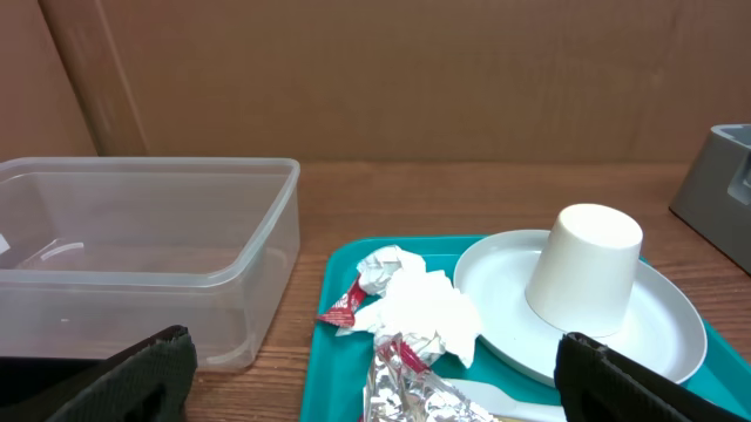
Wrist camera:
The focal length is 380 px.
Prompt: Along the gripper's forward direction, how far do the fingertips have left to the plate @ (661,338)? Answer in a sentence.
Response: Only counting the approach direction, the plate @ (661,338) is forward of the fingertip plane by 0.149 m.

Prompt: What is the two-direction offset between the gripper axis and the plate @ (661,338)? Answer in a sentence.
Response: Aligning the claw with the plate @ (661,338) in the gripper frame takes 0.221 m right and 0.144 m down.

